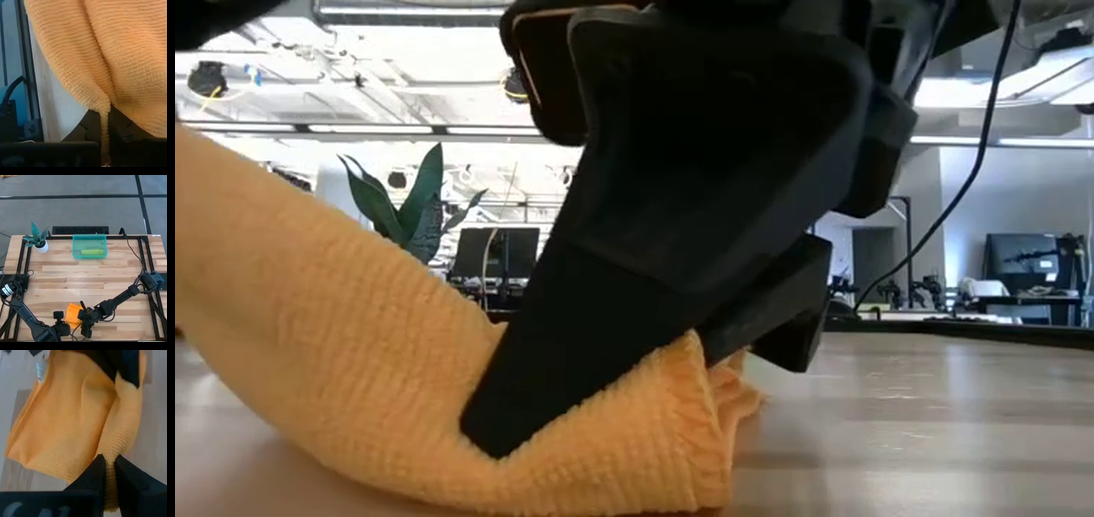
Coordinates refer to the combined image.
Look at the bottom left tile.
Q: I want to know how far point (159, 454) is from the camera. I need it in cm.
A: Roughly 14.5cm
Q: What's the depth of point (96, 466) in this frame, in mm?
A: Roughly 83mm
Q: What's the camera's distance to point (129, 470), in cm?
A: Roughly 7.6cm
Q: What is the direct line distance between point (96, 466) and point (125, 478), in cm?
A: Roughly 1.9cm
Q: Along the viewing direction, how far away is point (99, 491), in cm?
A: Roughly 5.7cm
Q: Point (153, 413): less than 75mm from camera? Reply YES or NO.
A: NO
